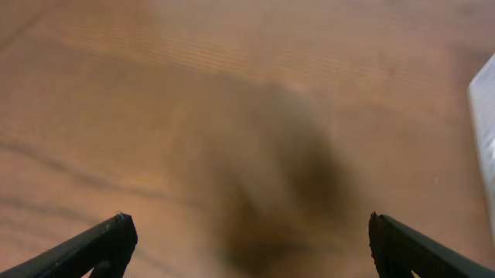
left or right of the gripper, the white perforated plastic basket near [482, 86]?
[1] left
[2] right
Answer: 2
if the hand moves 5 inches straight ahead, does it still fall short of the white perforated plastic basket near [482, 86]
[1] No
[2] Yes
Answer: 2
